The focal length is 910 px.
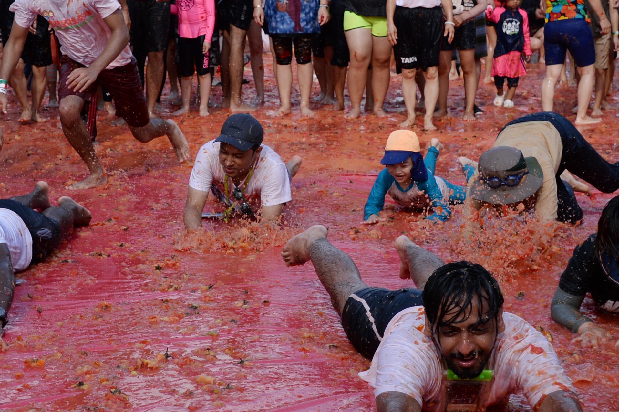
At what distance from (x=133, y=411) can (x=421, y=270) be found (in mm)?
1598

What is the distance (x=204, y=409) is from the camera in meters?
3.76

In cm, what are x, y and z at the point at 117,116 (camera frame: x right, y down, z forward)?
(-207, -96, 973)

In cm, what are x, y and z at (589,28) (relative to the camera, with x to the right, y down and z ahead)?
(286, -181, 942)

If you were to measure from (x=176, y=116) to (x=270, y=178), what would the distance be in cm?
444

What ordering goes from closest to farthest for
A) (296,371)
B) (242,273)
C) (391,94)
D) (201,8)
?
(296,371)
(242,273)
(201,8)
(391,94)

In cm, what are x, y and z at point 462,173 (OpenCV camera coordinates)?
(129, -28, 776)

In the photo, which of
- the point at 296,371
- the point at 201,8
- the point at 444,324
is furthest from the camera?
the point at 201,8

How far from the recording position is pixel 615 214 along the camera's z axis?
422cm

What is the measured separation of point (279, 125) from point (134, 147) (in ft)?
5.48

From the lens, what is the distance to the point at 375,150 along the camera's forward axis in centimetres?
869

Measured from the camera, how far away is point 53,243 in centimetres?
576

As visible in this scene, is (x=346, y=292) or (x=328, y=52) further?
(x=328, y=52)

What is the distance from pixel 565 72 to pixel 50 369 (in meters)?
9.96

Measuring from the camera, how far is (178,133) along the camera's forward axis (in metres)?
8.09

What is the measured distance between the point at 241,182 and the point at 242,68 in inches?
178

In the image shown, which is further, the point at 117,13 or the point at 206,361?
the point at 117,13

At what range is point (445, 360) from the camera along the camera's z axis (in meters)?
3.46

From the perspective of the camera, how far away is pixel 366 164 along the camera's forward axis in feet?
26.8

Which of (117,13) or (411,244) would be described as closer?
(411,244)

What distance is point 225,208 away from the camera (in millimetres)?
6400

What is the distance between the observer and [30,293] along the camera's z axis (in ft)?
16.8

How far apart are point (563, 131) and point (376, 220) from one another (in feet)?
4.51
